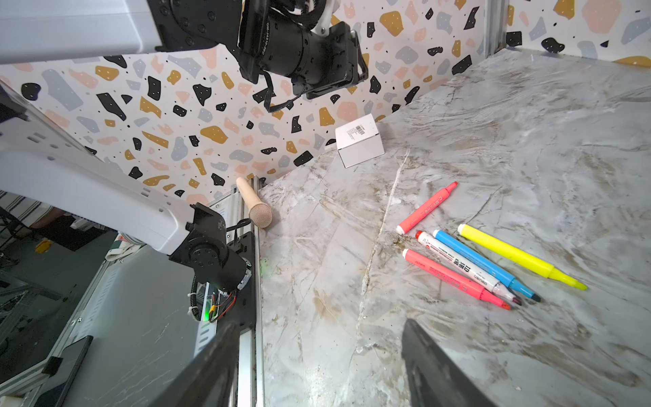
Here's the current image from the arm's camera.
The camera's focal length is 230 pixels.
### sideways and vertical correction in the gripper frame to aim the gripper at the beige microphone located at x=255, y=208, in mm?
Left 143 mm, down 139 mm.

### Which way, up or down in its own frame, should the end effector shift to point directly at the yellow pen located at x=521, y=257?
Down.

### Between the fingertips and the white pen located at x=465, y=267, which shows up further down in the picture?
The fingertips.

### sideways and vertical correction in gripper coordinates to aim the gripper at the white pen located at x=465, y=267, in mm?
Right 172 mm, down 100 mm.

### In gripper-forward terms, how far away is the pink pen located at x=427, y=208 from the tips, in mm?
251 mm.

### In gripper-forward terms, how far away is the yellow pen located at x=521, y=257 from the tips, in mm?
145 mm.

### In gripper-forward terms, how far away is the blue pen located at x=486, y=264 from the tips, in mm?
149 mm.

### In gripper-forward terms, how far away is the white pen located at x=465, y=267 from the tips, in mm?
151 mm.

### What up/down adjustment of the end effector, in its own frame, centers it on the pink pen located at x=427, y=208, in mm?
Down 78 mm.

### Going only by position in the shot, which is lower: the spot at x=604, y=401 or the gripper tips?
The spot at x=604, y=401.

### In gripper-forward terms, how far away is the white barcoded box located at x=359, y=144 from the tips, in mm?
416 mm.

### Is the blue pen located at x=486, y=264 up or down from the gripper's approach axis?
Down.

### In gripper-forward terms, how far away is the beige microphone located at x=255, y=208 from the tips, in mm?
363 mm.

